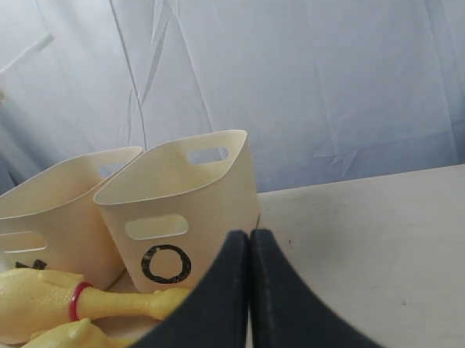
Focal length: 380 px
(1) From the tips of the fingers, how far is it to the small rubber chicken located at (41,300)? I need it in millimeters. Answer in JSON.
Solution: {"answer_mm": 425}
